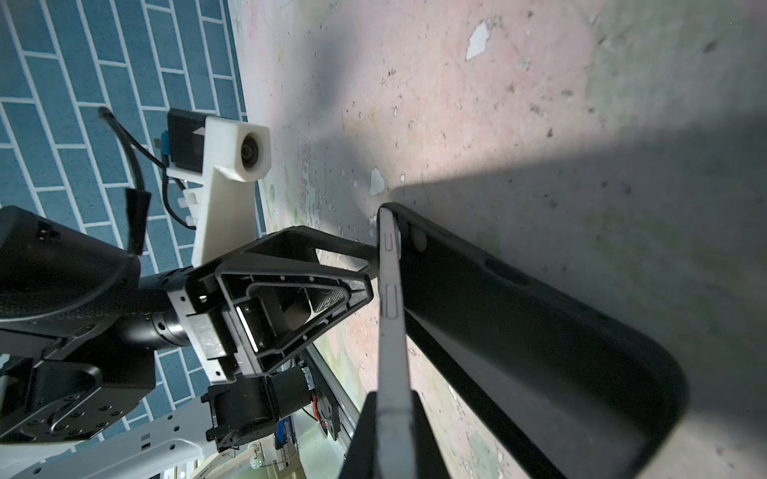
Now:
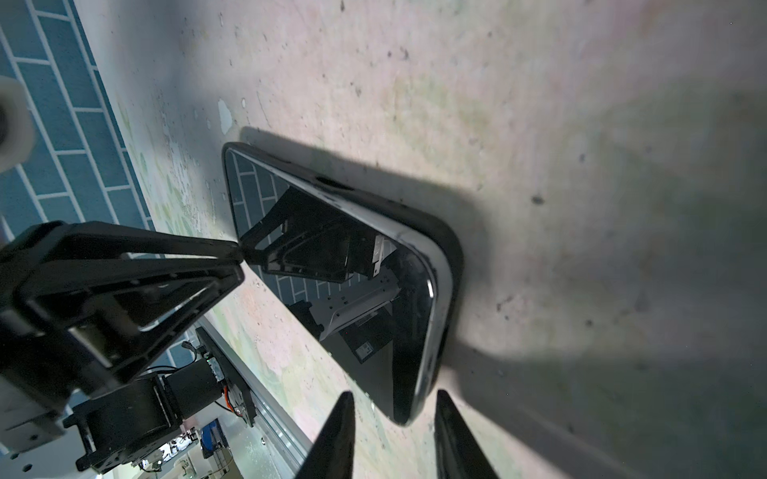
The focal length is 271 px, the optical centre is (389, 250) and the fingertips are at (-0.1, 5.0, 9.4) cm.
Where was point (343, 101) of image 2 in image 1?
[530, 207]
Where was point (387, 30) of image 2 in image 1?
[607, 164]
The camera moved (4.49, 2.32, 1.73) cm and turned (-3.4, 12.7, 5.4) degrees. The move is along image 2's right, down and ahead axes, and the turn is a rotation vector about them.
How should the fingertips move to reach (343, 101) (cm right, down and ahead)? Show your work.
Same point in image 1: (530, 207)
Lens distortion: small
Without the rotation = (530, 207) rotated by (3.4, -12.7, -5.4) degrees = (457, 185)
Disparity in x = 457 - 343 = 114 px
Pixels from centre = 457 - 389 = 68 px
Depth = (focal length * move right - pixels from centre * move ahead) / disparity = (271 * 4.49 - 68 * 1.73) / 114 = (1216.79 - 117.64) / 114 = 1099.15 / 114 = 9.6 cm
Right of the camera ~ -1.7 cm
Down from the camera ~ -5.0 cm
From the fingertips = (right, down, depth) - fingertips = (-1.7, -5.0, 9.6) - (-0.1, 5.0, 9.4) = (-1.6, -10.0, 0.2) cm
Is that point where the fingertips would close? no
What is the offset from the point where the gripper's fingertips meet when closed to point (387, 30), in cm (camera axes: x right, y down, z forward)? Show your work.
Same point in image 1: (607, 164)
Lens distortion: small
Without the rotation = (607, 164) rotated by (3.4, -12.7, -5.4) degrees = (517, 143)
Disparity in x = 517 - 387 = 130 px
Pixels from centre = 517 - 389 = 128 px
Depth = (focal length * move right - pixels from centre * move ahead) / disparity = (271 * 4.49 - 128 * 1.73) / 130 = (1216.79 - 221.44) / 130 = 995.35 / 130 = 7.7 cm
Right of the camera ~ -0.1 cm
Down from the camera ~ -5.9 cm
From the fingertips = (right, down, depth) - fingertips = (-0.1, -5.9, 7.7) - (-0.1, 5.0, 9.4) = (0.0, -10.9, -1.7) cm
Is that point where the fingertips would close? no
